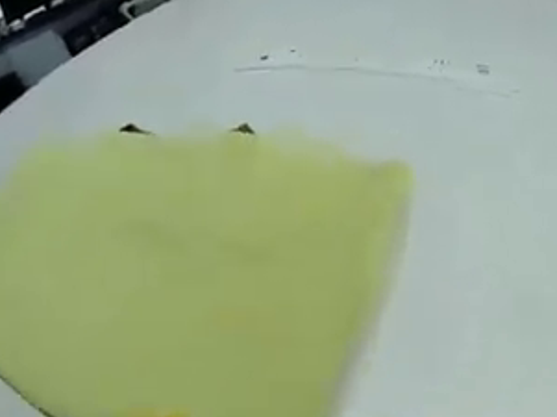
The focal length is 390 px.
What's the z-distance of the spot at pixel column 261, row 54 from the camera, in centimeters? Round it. 42 centimeters.
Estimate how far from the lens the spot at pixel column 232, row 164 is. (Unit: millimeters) 256 millimeters.
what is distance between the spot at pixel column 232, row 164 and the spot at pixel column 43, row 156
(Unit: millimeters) 217 millimeters.
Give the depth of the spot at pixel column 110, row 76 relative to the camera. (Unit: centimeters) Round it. 49 centimeters.
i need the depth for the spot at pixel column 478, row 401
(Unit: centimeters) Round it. 12 centimeters.
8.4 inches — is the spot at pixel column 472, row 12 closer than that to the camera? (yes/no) No.
